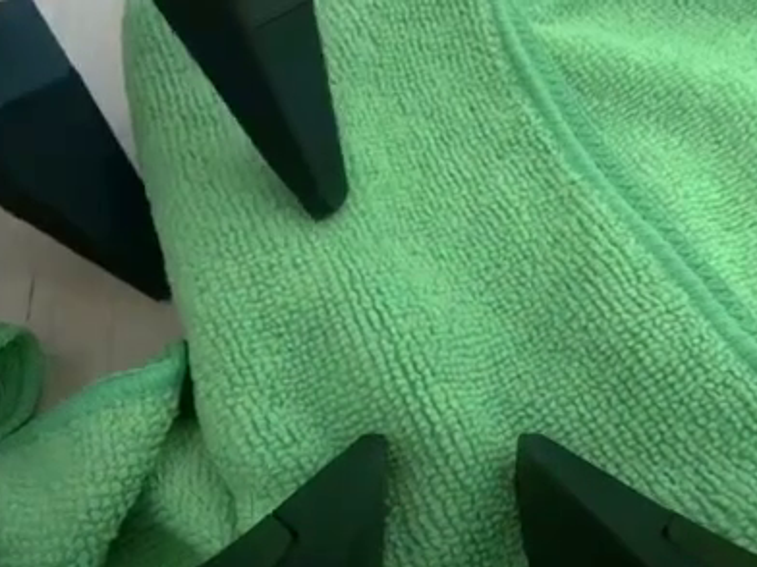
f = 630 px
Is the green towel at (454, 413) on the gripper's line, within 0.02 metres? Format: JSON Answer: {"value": true}
